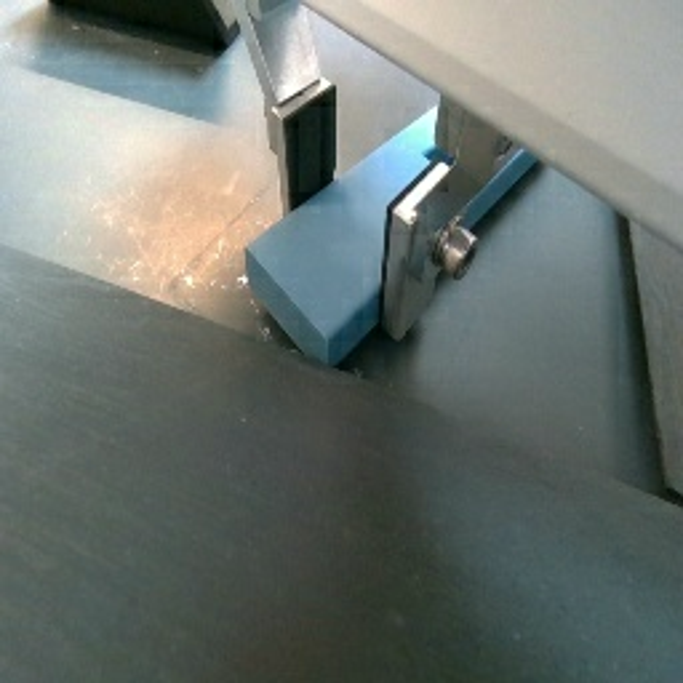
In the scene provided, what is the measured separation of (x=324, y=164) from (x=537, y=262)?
8.9 centimetres

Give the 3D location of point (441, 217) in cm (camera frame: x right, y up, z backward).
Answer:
(3.0, 2.5, -11.4)

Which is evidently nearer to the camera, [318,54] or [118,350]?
[118,350]

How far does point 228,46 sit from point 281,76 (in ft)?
0.423

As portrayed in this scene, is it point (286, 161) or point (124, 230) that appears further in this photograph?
point (124, 230)

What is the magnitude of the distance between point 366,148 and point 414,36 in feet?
0.405

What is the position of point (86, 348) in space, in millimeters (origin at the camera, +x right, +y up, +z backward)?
(-51, -1, -85)

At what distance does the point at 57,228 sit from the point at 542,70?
17.4 centimetres

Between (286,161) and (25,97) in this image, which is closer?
(286,161)

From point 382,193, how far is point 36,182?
14.7cm

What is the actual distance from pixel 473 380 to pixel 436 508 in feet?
0.249

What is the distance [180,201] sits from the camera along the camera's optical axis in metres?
0.174

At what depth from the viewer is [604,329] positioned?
0.493 ft

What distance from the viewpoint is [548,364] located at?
142mm

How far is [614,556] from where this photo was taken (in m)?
0.072

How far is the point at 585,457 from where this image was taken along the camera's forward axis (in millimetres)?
127

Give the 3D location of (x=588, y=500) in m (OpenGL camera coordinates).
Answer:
(0.057, -0.027, -0.093)

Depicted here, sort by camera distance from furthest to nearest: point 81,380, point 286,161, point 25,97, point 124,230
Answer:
1. point 25,97
2. point 124,230
3. point 286,161
4. point 81,380

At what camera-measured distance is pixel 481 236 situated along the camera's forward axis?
17.1 cm

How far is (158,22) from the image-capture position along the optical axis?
0.759 feet

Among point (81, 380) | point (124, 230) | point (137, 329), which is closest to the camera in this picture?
point (81, 380)

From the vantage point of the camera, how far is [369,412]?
3.94 inches

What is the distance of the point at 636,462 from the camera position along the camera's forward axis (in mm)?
126
